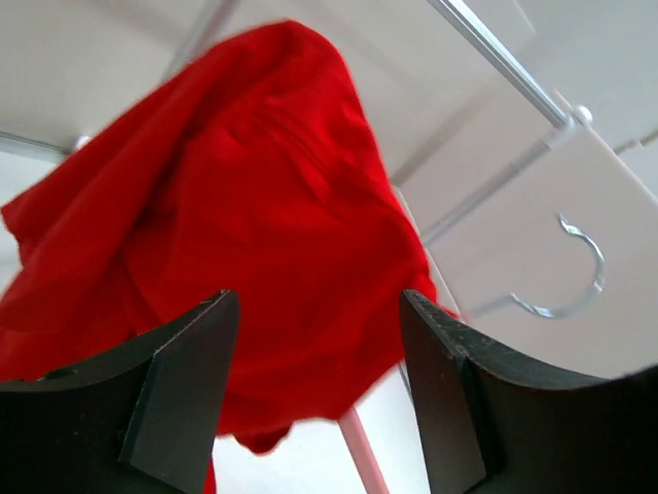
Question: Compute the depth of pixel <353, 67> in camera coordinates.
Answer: about 25.9 in

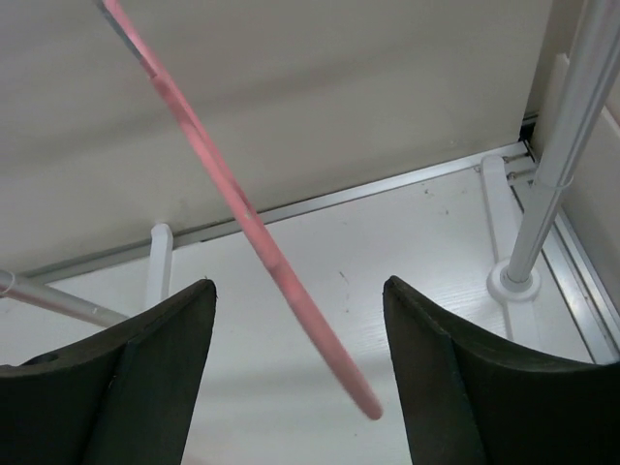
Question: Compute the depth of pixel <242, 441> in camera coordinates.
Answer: about 19.6 in

